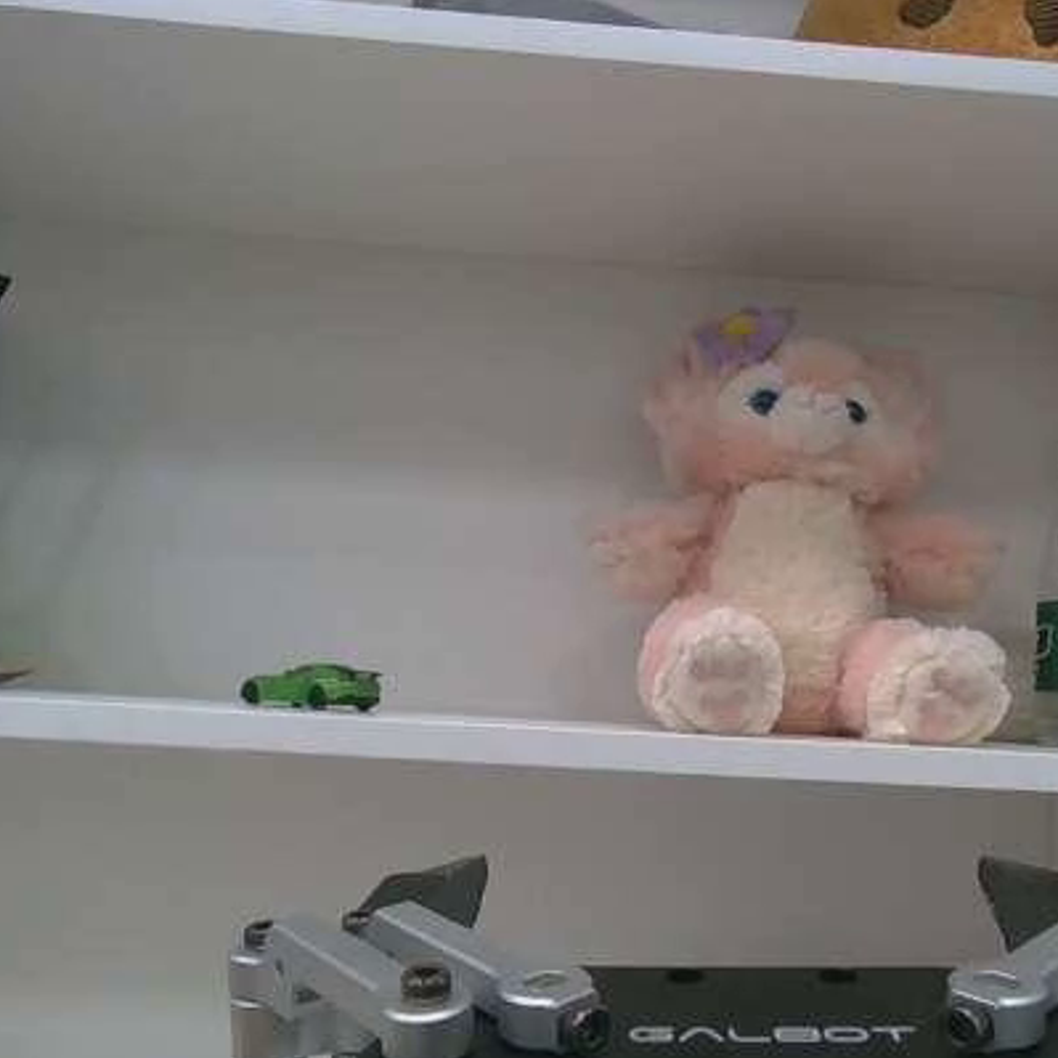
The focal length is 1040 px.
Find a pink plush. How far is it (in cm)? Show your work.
Pixel: (794, 438)
Endpoints: (628, 516), (983, 533)
Apparent size = √((983 - 628)² + (533 - 516)²) = 355 px
True size ≈ 21.4 cm
Depth = focal length × true size / apparent size = 1040 × 21.4 / 355 = 62.7 cm
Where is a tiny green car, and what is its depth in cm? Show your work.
Pixel: (316, 685)
Endpoints: (245, 681), (380, 689)
Apparent size = √((380 - 245)² + (689 - 681)²) = 135 px
True size ≈ 7.6 cm
Depth = focal length × true size / apparent size = 1040 × 7.6 / 135 = 58.5 cm
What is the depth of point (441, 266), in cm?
73.1
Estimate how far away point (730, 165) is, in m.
0.595
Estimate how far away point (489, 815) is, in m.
0.715
